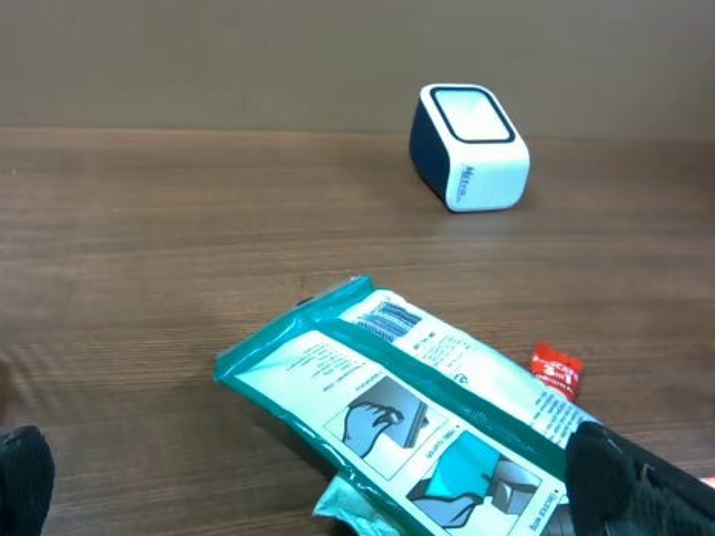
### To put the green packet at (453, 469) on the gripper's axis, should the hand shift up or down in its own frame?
down

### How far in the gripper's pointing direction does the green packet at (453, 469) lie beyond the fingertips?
4in

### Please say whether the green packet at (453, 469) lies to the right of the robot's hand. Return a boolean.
true

